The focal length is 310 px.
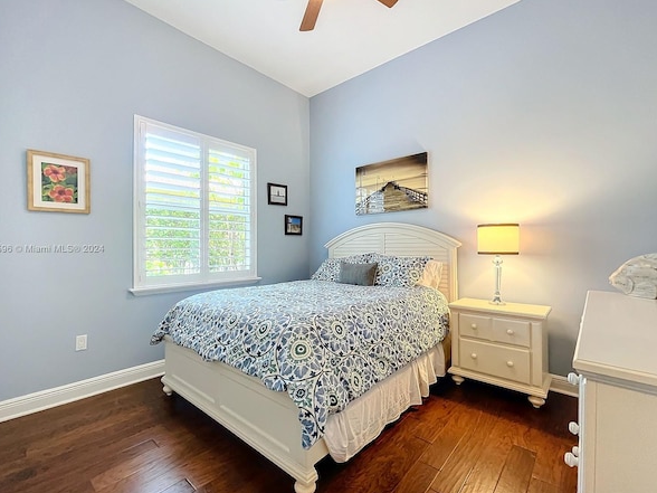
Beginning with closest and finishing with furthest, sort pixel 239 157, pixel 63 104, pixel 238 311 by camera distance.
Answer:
1. pixel 238 311
2. pixel 63 104
3. pixel 239 157

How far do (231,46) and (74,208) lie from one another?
2.21m

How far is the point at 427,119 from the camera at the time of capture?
3.19 meters

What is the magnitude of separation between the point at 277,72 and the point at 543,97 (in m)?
2.74

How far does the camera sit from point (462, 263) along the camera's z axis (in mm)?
2957

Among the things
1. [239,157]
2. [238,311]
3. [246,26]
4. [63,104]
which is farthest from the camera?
[239,157]

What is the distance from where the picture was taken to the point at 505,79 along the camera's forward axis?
272 centimetres

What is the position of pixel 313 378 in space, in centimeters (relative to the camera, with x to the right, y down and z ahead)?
(-7, 61, 140)

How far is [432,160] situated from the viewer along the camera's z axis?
3147 mm

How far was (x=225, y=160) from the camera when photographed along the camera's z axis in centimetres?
327

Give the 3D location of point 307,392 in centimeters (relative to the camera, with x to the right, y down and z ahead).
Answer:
(-10, 66, 137)

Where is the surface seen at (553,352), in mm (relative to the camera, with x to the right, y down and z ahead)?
(1800, 853, 2505)

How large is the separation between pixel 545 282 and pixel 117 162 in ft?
12.0

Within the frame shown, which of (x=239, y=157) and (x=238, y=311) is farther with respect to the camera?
(x=239, y=157)

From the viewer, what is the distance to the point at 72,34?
2.29 meters

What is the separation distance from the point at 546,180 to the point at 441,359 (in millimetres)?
1691

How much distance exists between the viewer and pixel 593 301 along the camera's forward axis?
1.50 meters

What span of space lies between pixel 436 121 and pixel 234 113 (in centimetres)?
216

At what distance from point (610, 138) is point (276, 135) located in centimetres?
316

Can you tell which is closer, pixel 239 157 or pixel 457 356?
pixel 457 356

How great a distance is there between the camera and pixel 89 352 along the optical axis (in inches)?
92.8

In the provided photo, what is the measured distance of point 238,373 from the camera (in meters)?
1.73

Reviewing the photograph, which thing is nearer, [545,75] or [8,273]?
[8,273]
